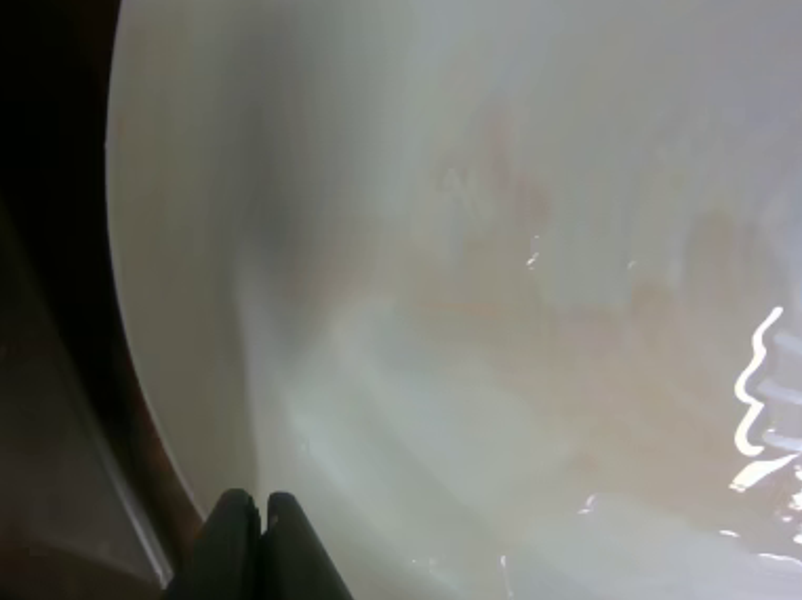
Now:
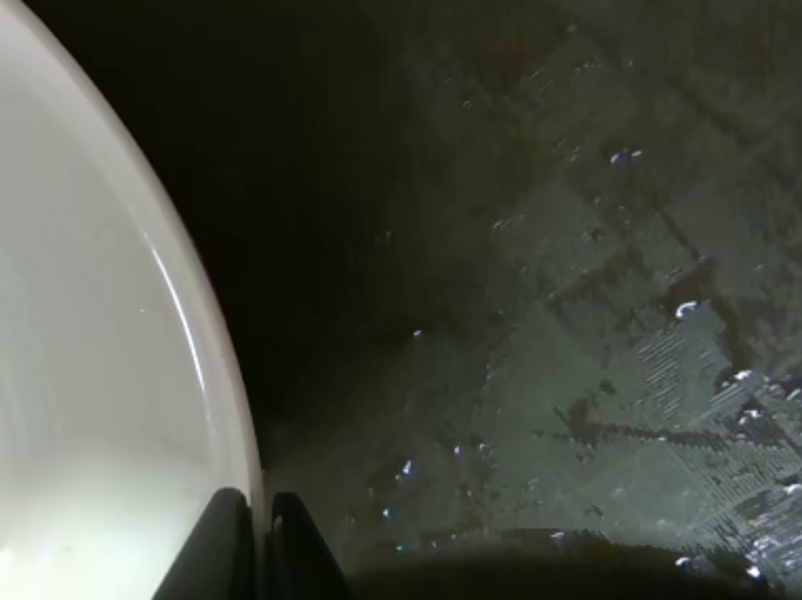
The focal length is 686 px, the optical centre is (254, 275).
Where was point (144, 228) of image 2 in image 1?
out of view
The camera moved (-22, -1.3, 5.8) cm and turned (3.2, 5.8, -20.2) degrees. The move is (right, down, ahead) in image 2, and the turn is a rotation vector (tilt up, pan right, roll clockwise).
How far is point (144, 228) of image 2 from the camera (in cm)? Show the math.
Same point in image 1: out of view, so can't triangulate
Depth by eye ≈ 10.4 cm
